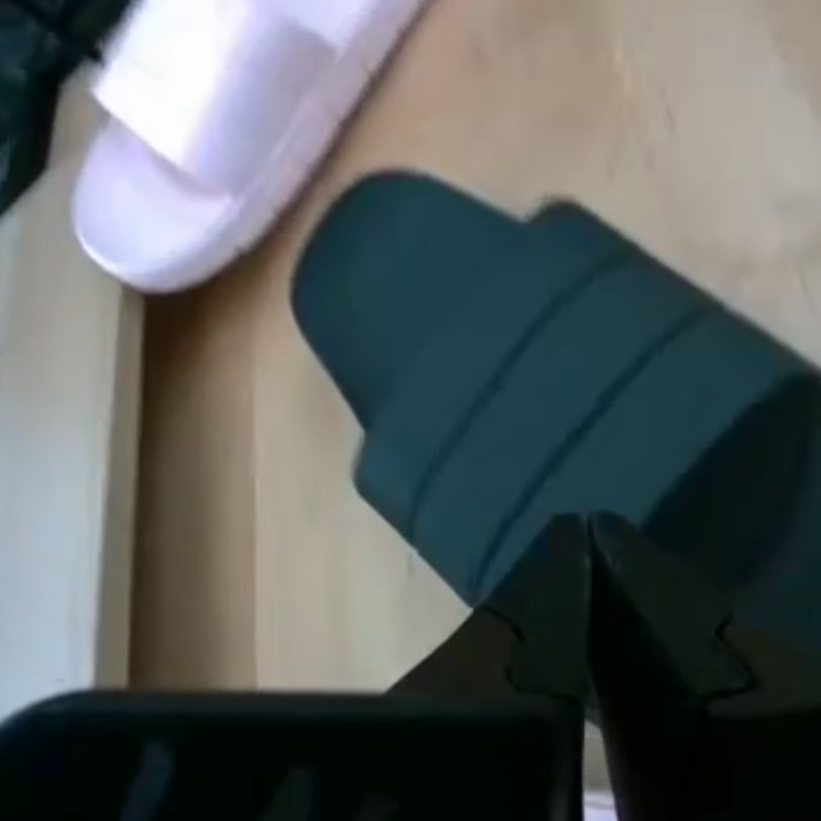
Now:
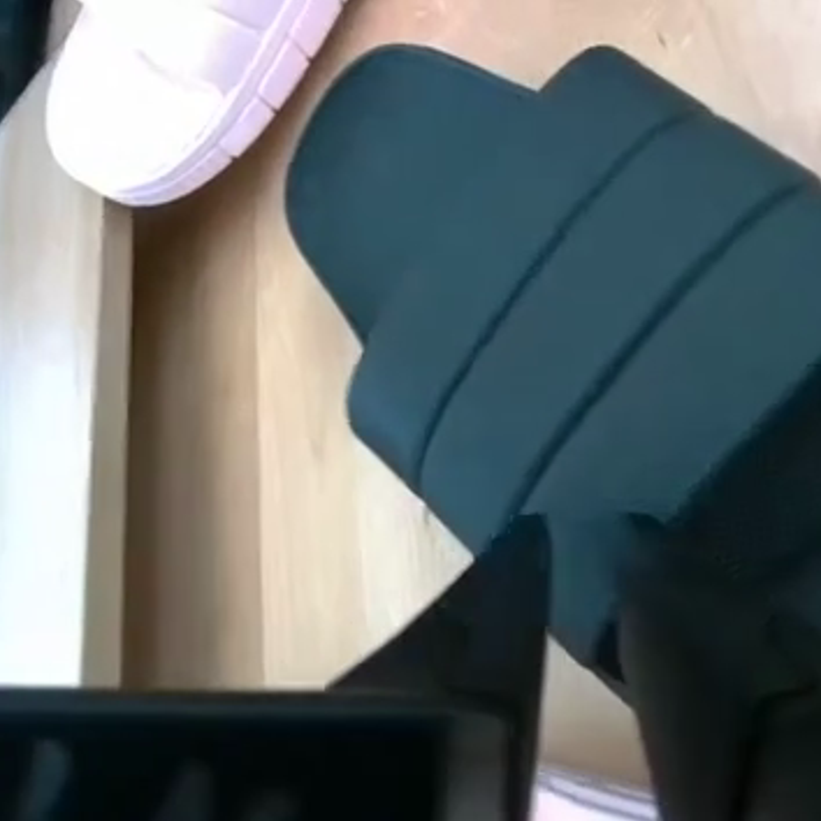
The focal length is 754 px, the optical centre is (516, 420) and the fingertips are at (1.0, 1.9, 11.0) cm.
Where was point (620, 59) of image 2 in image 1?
[578, 211]
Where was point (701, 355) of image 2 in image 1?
[634, 435]
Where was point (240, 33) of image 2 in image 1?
[252, 146]
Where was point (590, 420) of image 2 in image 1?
[551, 482]
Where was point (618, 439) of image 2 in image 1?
[572, 496]
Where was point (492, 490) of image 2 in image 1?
[474, 538]
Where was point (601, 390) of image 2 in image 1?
[560, 459]
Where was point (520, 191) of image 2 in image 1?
[501, 307]
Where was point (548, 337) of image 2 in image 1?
[520, 419]
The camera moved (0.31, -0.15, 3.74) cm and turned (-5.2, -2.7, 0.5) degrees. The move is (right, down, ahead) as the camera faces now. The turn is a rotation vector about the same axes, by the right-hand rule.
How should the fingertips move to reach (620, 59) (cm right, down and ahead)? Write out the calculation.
Match in image 1: (578, 211)
Lens distortion: small
Without the rotation = (578, 211) rotated by (5.2, 2.7, -0.5) degrees = (614, 133)
Parallax in y = 133 - 59 = 74 px
Pixels from centre = 133 - 420 = -287 px
Depth = (focal length * move down - pixels from centre * move ahead) / parallax = (754 * (-0.15) - (-287) * 3.74) / 74 = (-113.1 - (-1073.38)) / 74 = 960.28 / 74 = 13.0 cm
Right of the camera = (x - centre x) * depth / focal length = (620 - 516) * 13.0 / 754 = 1.8 cm
Down from the camera = (y - centre y) * depth / focal length = (59 - 420) * 13.0 / 754 = -6.2 cm
Offset = (right, down, depth) - fingertips = (1.8, -6.2, 13.0) - (1.0, 1.9, 11.0) = (0.8, -8.1, 2.0) cm
Is that point where the fingertips would close? no
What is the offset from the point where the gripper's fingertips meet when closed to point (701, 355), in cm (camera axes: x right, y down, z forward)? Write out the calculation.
Match in image 1: (634, 435)
Lens distortion: small
Without the rotation = (634, 435) rotated by (5.2, 2.7, -0.5) degrees = (671, 365)
Parallax in x = 671 - 701 = -30 px
Pixels from centre = 671 - 516 = 155 px
Depth = (focal length * move right - pixels from centre * move ahead) / parallax = (754 * 0.31 - 155 * 3.74) / (-30) = (233.74 - 579.7) / (-30) = -345.96 / (-30) = 11.5 cm
Right of the camera = (x - centre x) * depth / focal length = (701 - 516) * 11.5 / 754 = 2.8 cm
Down from the camera = (y - centre y) * depth / focal length = (355 - 420) * 11.5 / 754 = -1.0 cm
Offset = (right, down, depth) - fingertips = (2.8, -1.0, 11.5) - (1.0, 1.9, 11.0) = (1.8, -2.9, 0.5) cm
Is that point where the fingertips would close? no
